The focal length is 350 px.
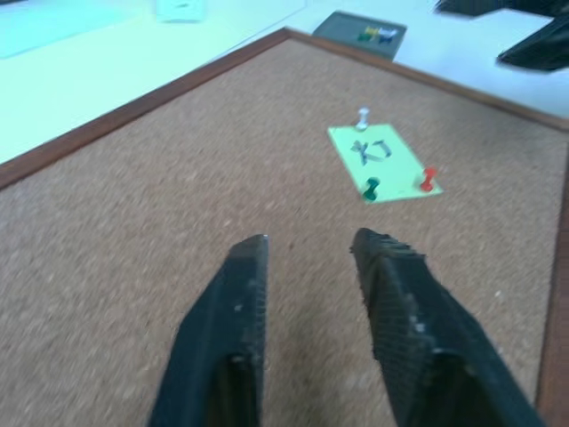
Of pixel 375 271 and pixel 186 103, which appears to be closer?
pixel 375 271

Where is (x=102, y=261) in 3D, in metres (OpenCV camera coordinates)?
(-0.083, 0.020, 0.159)

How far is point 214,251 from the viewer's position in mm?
167

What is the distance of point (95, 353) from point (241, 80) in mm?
225

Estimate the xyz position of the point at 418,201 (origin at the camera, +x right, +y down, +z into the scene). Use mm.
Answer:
(78, -9, 202)

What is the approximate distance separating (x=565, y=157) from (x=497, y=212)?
3.82 inches

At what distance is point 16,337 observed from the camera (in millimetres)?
133

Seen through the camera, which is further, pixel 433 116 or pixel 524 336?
pixel 433 116

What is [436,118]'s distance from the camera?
267mm

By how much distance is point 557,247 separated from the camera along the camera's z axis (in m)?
0.19

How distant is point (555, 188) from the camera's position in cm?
22.1

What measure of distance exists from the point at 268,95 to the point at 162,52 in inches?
5.53

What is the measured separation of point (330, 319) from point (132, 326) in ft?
0.26

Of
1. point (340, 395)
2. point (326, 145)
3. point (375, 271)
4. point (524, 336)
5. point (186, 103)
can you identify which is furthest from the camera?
point (186, 103)

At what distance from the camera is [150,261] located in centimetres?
16.0

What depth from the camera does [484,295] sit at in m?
0.16

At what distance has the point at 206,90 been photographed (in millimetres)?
267

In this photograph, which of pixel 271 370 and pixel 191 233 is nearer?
pixel 271 370

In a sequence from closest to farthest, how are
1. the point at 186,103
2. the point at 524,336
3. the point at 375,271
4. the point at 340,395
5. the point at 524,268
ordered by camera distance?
the point at 375,271
the point at 340,395
the point at 524,336
the point at 524,268
the point at 186,103

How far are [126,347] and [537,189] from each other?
24.7 centimetres

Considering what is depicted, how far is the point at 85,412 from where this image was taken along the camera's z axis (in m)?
0.12

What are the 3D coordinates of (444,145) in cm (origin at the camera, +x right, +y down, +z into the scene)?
(11.2, -5.0, 24.3)
